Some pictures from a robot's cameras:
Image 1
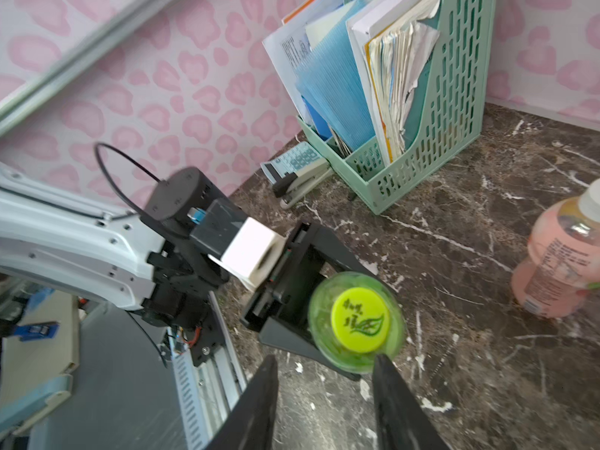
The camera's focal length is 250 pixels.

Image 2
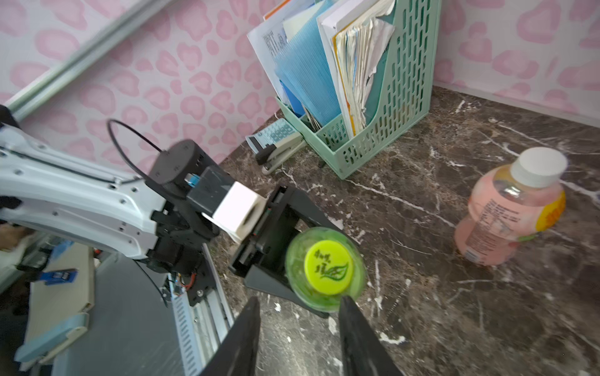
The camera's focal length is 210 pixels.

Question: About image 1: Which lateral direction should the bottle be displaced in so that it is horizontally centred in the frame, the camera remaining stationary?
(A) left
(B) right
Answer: A

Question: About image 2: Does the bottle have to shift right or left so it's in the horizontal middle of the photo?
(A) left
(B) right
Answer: A

